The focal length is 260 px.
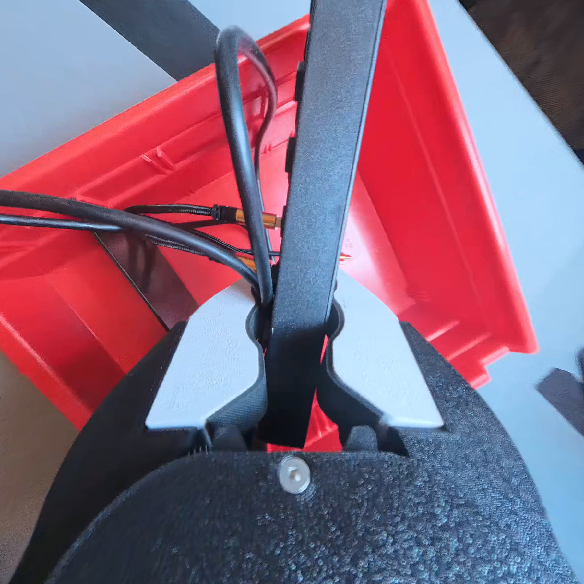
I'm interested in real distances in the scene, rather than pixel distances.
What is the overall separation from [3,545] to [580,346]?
660 millimetres

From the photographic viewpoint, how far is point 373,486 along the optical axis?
4.8cm

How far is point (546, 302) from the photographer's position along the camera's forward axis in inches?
11.90

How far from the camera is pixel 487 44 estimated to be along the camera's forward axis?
0.221 metres

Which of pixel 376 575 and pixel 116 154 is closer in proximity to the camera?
pixel 376 575

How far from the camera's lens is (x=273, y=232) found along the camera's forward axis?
8.64 inches

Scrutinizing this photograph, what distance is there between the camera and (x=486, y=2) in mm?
853

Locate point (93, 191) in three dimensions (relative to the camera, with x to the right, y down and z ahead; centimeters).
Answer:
(-10.4, -5.3, 13.8)

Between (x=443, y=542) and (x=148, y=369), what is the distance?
0.250ft

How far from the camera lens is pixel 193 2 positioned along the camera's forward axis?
186mm

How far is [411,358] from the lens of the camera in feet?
0.258

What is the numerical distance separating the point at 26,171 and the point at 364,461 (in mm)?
157

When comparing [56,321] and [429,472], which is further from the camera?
[56,321]

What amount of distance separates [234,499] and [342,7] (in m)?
0.121

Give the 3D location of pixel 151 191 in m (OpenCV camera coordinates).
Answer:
(-0.091, -0.065, 0.169)

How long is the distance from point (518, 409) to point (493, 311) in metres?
0.258

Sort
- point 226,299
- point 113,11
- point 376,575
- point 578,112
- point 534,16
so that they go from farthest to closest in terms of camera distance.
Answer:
1. point 578,112
2. point 534,16
3. point 113,11
4. point 226,299
5. point 376,575

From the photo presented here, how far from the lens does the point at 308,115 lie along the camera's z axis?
0.079m

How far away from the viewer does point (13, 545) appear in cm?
24.9

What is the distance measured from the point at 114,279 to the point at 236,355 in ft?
0.607

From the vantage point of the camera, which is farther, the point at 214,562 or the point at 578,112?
the point at 578,112

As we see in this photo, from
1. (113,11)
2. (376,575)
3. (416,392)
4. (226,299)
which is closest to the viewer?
(376,575)

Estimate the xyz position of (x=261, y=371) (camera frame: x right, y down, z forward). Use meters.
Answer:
(-0.009, 0.023, 0.075)
